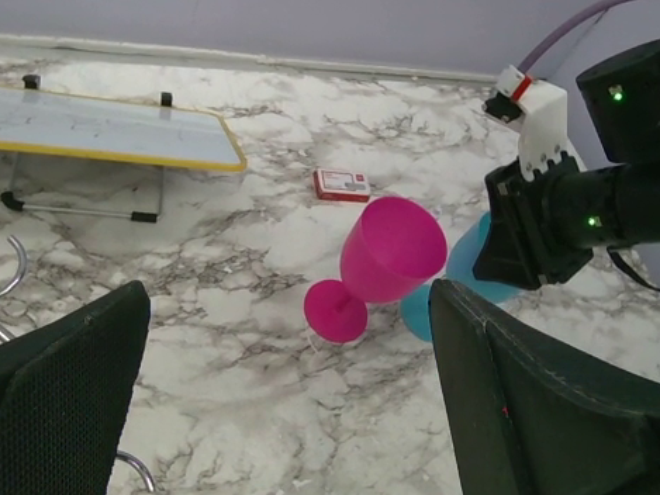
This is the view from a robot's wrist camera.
depth to the spot at pixel column 608, row 54: 0.93 m
the spot at pixel column 389, row 325 z distance from camera: 0.63 m
depth to the spot at pixel column 121, row 31: 0.69 m
